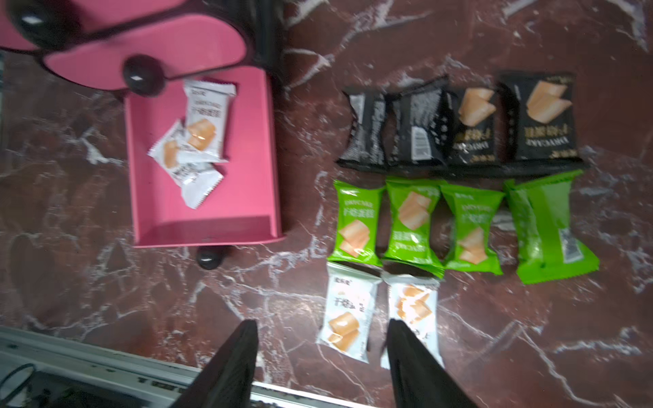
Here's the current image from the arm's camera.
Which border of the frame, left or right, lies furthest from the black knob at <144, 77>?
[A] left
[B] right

B

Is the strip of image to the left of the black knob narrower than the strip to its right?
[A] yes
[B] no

A

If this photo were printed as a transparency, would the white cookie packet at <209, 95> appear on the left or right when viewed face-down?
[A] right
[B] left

A

